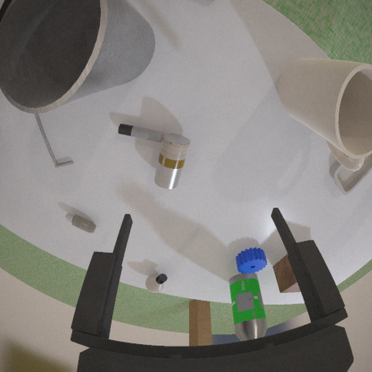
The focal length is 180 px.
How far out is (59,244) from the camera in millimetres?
308

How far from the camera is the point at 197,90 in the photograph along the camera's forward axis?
0.15 metres

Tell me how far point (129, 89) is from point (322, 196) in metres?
0.28

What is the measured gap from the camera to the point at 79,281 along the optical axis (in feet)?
6.12

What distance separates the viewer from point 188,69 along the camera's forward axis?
5.54 inches

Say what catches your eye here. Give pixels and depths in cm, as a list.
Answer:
- plug (81, 222): 24.1 cm
- tray (352, 176): 19.4 cm
- battery (171, 160): 16.6 cm
- mug (321, 101): 8.8 cm
- gear (251, 260): 26.9 cm
- hex key (48, 145): 18.0 cm

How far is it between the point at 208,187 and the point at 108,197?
0.423ft

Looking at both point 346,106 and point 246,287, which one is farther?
point 246,287

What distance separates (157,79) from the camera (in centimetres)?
14.7

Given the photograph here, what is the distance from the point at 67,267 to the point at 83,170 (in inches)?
84.30

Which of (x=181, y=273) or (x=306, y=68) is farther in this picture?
(x=181, y=273)

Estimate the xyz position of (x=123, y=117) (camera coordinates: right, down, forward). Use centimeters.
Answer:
(-6.2, -6.8, 16.8)

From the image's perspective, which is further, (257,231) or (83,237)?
(83,237)

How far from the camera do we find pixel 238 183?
0.690ft

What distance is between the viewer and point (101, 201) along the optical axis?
232 mm

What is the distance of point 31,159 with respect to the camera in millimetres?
194

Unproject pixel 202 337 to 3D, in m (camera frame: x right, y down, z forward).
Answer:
(0.166, 1.618, 1.506)

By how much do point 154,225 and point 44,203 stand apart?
0.19 metres
